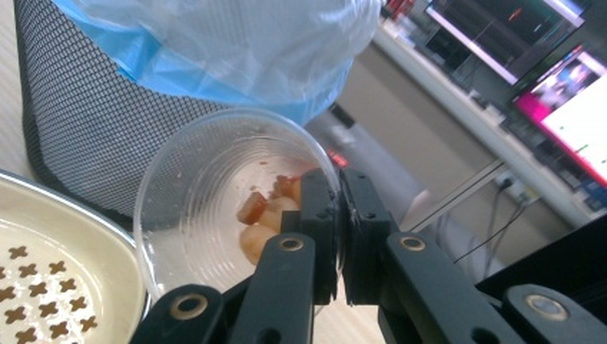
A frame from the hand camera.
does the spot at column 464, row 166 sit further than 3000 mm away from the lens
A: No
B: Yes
A
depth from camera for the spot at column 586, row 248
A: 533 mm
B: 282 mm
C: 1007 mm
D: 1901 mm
C
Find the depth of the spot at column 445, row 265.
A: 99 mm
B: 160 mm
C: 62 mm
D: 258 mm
C
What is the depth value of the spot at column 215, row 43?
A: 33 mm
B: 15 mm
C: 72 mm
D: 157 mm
D
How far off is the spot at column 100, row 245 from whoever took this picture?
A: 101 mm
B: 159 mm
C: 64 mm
B
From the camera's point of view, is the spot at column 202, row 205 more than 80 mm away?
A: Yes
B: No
A
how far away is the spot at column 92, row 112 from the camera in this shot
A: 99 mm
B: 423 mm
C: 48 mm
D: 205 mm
D
